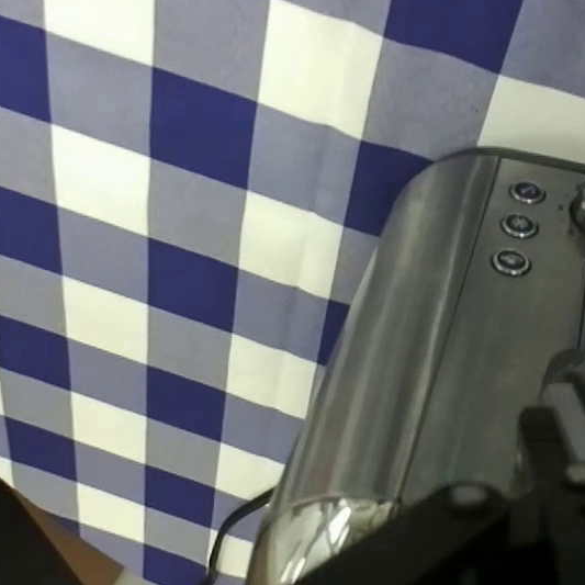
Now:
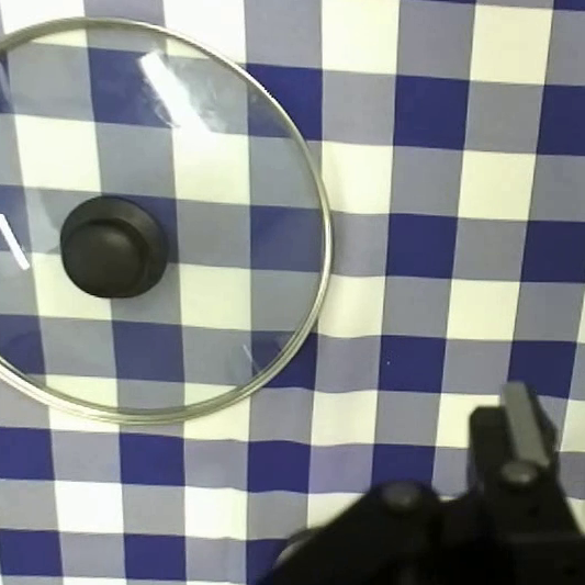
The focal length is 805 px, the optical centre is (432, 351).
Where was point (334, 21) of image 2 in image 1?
out of view
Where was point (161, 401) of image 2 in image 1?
out of view
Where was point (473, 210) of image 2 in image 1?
out of view
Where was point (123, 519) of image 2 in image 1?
[145, 30]
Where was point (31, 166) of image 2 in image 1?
out of view
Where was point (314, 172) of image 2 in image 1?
out of view
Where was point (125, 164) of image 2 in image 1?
out of view
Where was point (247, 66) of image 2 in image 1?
out of view
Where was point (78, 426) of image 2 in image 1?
out of view
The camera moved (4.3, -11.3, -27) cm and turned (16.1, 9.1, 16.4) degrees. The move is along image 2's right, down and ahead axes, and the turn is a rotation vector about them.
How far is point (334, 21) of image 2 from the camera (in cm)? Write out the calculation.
Same point in image 1: out of view, so can't triangulate
Depth by eye: about 45.1 cm
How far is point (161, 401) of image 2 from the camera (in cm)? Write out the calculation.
Same point in image 1: out of view, so can't triangulate
Depth by eye: about 53.5 cm
